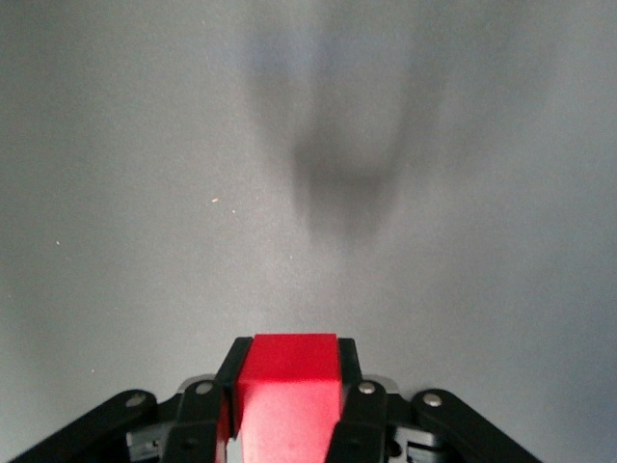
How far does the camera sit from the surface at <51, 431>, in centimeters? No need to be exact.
32 cm.

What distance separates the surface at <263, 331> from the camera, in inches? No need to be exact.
10 in.

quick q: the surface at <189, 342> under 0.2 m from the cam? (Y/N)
N.

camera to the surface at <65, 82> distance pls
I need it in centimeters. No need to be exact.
18 cm.

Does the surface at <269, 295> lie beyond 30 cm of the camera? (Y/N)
N.

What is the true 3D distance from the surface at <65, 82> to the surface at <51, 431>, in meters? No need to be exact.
0.30 m.

